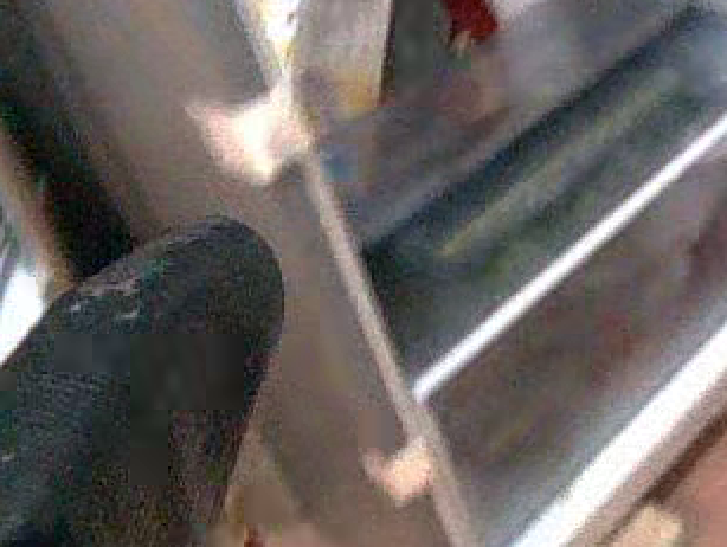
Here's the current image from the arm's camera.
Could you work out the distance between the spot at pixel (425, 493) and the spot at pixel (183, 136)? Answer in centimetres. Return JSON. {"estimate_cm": 29.4}
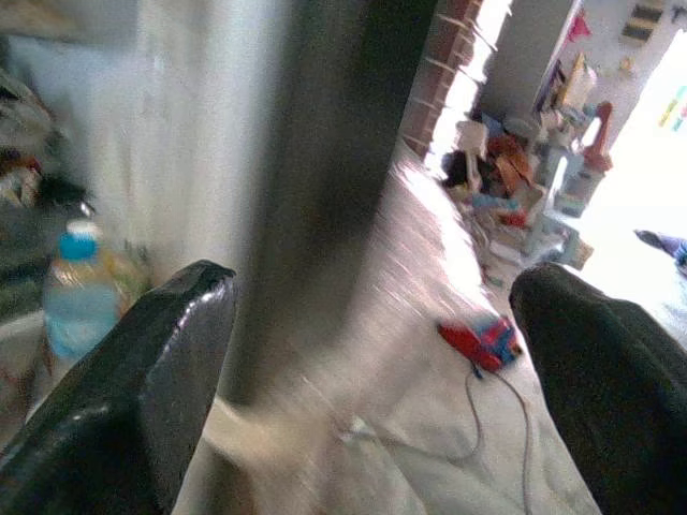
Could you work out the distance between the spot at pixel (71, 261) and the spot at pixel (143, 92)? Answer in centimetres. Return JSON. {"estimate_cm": 31.8}
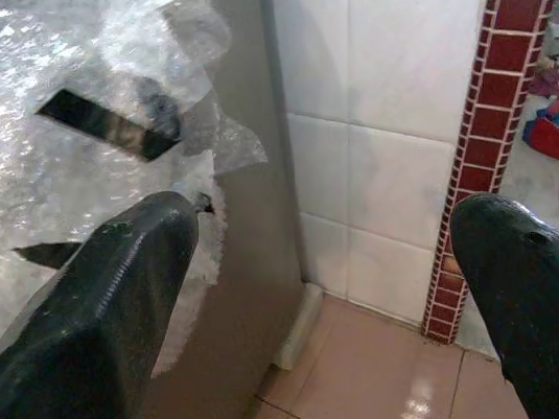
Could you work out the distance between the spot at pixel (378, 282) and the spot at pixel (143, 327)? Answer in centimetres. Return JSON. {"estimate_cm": 88.5}
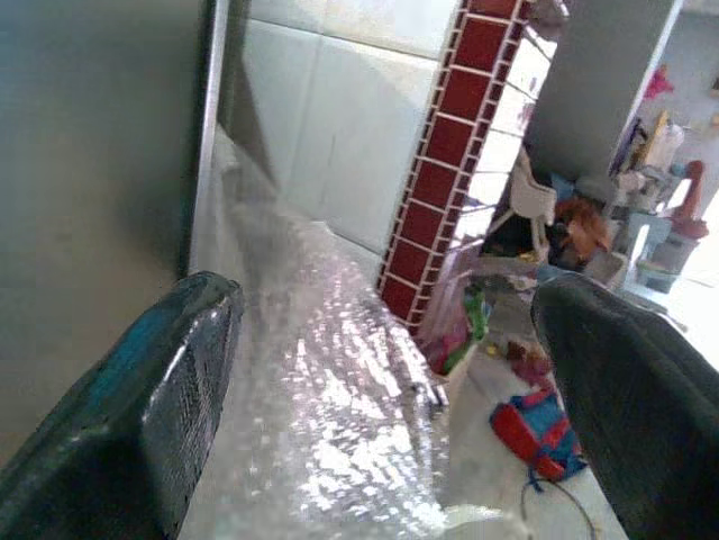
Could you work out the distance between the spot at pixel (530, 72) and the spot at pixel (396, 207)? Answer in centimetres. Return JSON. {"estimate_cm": 21.4}
